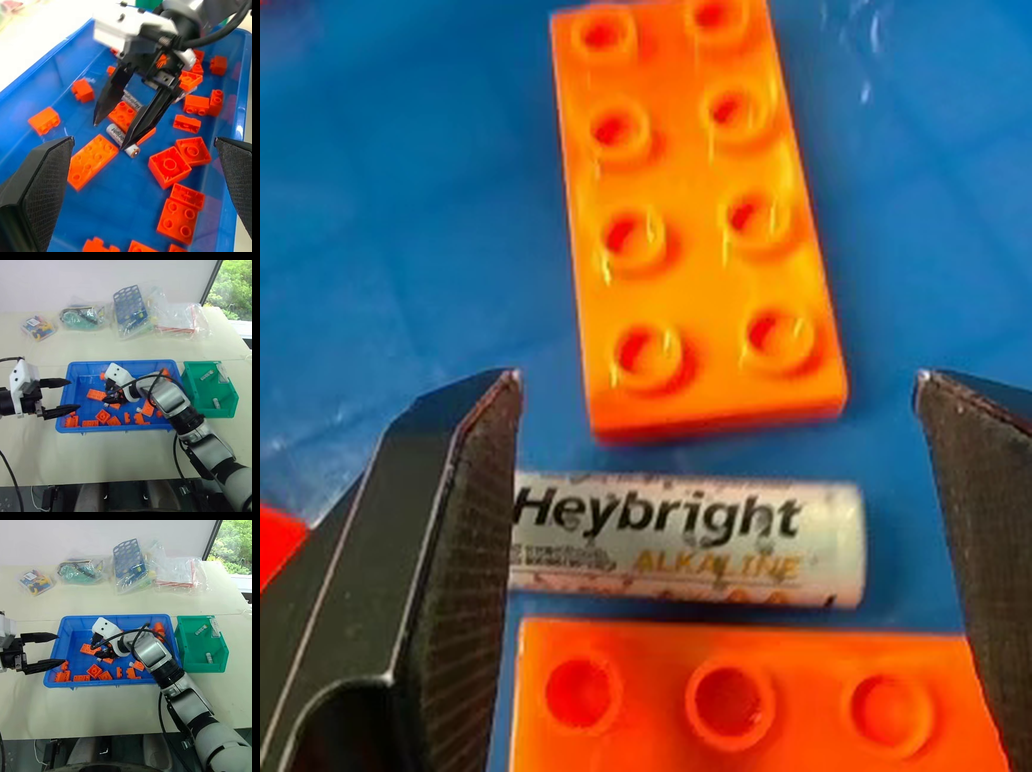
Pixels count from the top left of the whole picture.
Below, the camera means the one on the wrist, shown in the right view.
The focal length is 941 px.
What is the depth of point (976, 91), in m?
0.142
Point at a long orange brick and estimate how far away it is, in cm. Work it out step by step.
Position in the image: (700, 212)
Edge pixels: (570, 228), (810, 195)
Apparent size = sqrt((810 - 570)**2 + (228 - 195)**2) = 242 px
Physical size ~ 3.3 cm
Distance = focal length * physical size / apparent size = 941 * 3.3 / 242 = 12.8 cm
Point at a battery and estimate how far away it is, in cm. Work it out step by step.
Position in the image: (684, 542)
Edge pixels: (686, 600), (690, 479)
Apparent size = sqrt((690 - 686)**2 + (600 - 479)**2) = 121 px
Physical size ~ 1.4 cm
Distance = focal length * physical size / apparent size = 941 * 1.4 / 121 = 10.9 cm
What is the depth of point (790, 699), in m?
0.101
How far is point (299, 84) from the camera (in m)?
0.158
